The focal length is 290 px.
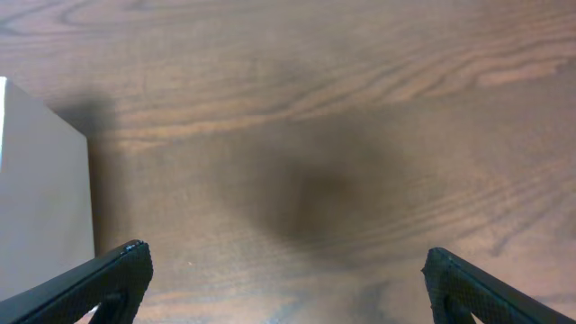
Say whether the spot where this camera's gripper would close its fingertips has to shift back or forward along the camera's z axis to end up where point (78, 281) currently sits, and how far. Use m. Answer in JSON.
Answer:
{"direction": "back", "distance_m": 0.025}

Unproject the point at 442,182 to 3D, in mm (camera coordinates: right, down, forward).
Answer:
(157, 22, 291)

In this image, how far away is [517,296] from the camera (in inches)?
2.46

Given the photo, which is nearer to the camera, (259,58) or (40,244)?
(40,244)

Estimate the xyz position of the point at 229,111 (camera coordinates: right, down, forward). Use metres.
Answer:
(-0.065, -0.058, 0.339)

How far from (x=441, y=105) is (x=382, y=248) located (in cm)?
18.0

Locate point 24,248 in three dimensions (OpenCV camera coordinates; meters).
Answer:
(-0.178, 0.060, 0.197)

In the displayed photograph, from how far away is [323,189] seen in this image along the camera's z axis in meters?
0.29

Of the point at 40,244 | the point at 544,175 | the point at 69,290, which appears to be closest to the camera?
the point at 69,290

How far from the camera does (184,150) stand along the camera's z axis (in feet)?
1.05

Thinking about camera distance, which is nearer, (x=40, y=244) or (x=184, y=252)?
(x=40, y=244)

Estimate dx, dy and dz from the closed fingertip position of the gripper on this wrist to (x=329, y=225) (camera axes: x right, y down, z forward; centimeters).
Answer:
(4.3, 2.7, 18.4)

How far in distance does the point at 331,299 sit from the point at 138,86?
32.6 centimetres

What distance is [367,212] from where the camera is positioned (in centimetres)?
28.2

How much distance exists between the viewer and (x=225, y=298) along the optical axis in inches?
10.03

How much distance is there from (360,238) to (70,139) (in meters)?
0.30

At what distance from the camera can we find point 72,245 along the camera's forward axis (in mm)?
247

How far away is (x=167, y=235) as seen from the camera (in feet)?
0.92

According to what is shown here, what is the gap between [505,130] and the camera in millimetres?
313

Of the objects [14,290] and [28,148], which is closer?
[14,290]

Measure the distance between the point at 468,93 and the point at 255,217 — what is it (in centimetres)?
28.1

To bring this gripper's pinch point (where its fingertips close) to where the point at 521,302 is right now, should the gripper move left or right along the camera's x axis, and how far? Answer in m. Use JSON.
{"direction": "right", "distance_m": 0.049}

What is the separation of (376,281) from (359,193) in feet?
0.27

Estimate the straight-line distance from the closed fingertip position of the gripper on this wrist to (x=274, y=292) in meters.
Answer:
0.18

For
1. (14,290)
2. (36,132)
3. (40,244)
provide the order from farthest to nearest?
(36,132) > (40,244) > (14,290)

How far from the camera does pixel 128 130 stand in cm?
33.4

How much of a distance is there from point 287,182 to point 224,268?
0.10m
